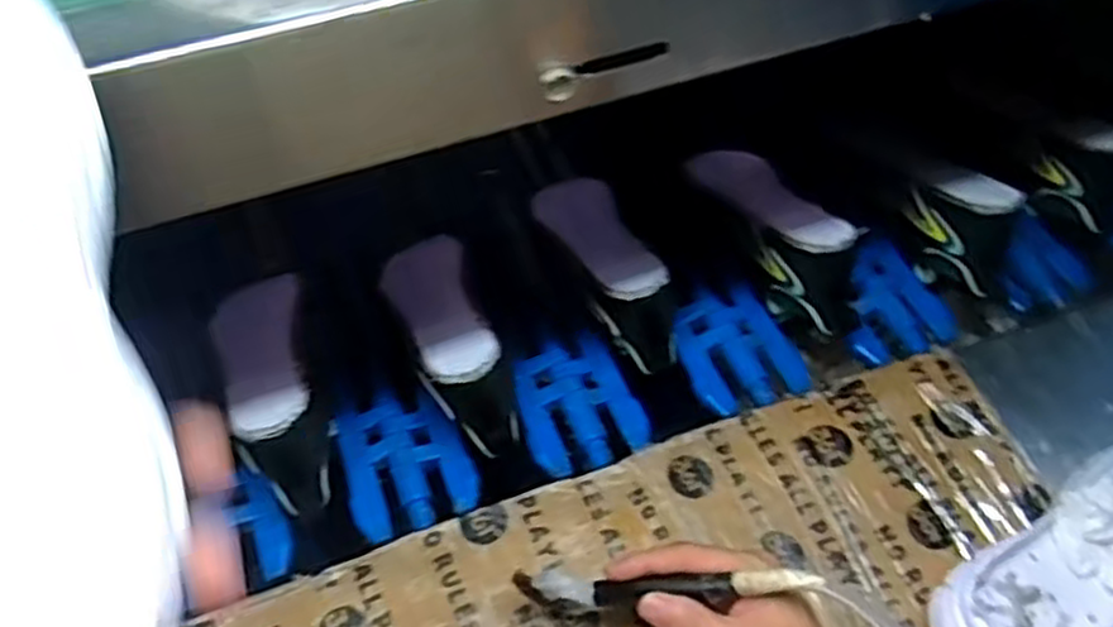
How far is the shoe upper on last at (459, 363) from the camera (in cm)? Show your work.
Endpoints: (412, 245), (514, 490)
Real span ~ 21.0 cm
Span in pixels = sqrt((514 - 412)**2 + (490 - 245)**2) = 265 px
Focal length ~ 880 px
Depth = focal length * real span / span in pixels = 880 * 21.0 / 265 = 69.7 cm
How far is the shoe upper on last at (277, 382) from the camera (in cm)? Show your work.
Endpoints: (252, 283), (301, 520)
Real span ~ 18.0 cm
Span in pixels = sqrt((301 - 252)**2 + (520 - 283)**2) = 242 px
Depth = focal length * real span / span in pixels = 880 * 18.0 / 242 = 65.5 cm
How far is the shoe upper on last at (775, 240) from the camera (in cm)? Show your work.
Endpoints: (729, 149), (844, 334)
Real span ~ 18.1 cm
Span in pixels = sqrt((844 - 729)**2 + (334 - 149)**2) = 218 px
Depth = focal length * real span / span in pixels = 880 * 18.1 / 218 = 73.1 cm
